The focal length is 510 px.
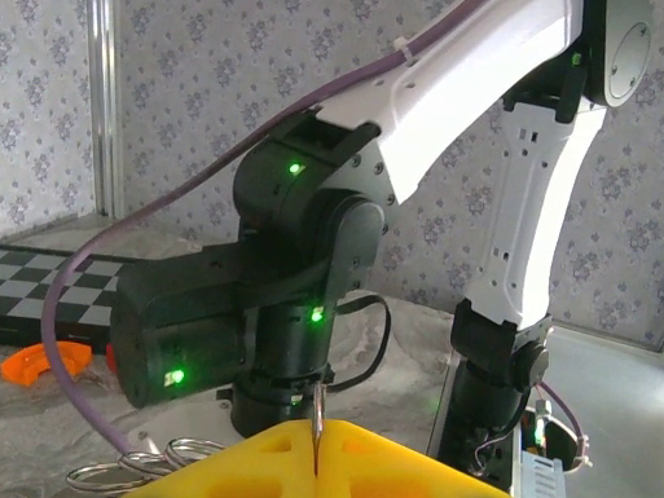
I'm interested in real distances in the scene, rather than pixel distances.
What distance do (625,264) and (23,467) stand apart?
2.594 feet

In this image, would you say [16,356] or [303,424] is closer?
[303,424]

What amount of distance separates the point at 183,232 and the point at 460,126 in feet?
2.609

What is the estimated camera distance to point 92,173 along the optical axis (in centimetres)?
98.8

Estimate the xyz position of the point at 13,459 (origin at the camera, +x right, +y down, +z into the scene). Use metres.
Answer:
(-0.274, 0.182, 0.416)

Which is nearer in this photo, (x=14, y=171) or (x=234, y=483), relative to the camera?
(x=234, y=483)

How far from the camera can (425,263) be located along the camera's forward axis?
0.859m

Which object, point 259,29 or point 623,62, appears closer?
point 623,62

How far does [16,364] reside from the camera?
50.8 centimetres

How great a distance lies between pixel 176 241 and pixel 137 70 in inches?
13.04

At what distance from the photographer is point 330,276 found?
257 millimetres

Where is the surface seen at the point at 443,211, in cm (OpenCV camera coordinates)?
(17.7, -5.9, 82.2)

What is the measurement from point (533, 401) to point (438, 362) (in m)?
0.119

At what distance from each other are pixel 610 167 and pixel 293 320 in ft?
2.078

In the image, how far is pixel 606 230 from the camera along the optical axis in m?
0.754

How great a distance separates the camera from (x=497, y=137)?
2.499 feet

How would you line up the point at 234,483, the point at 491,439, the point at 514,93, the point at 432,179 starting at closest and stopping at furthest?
the point at 234,483 < the point at 514,93 < the point at 491,439 < the point at 432,179

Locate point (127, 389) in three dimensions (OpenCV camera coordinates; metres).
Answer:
(-0.106, 0.073, 0.256)

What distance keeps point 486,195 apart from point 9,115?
76.5 centimetres

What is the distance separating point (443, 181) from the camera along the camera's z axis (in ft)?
2.647

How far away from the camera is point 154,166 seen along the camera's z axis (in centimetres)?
98.3

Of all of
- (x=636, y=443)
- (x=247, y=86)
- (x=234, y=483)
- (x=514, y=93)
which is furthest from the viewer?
(x=247, y=86)

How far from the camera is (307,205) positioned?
244 mm
